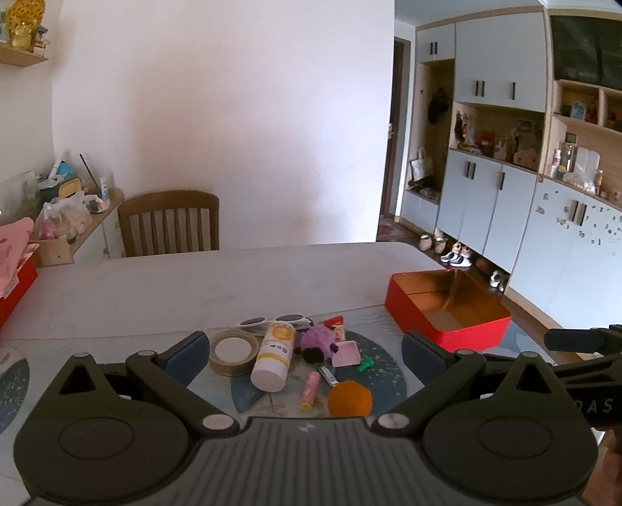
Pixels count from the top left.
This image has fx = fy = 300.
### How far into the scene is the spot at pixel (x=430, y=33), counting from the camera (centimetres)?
230.2 centimetres

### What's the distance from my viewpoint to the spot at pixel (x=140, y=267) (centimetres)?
63.7 centimetres

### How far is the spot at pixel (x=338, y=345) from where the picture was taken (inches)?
17.6 inches

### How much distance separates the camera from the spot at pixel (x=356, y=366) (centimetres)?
41.8 centimetres

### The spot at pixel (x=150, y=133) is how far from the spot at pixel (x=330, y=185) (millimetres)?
883 millimetres

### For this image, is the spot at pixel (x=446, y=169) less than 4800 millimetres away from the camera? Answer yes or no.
yes

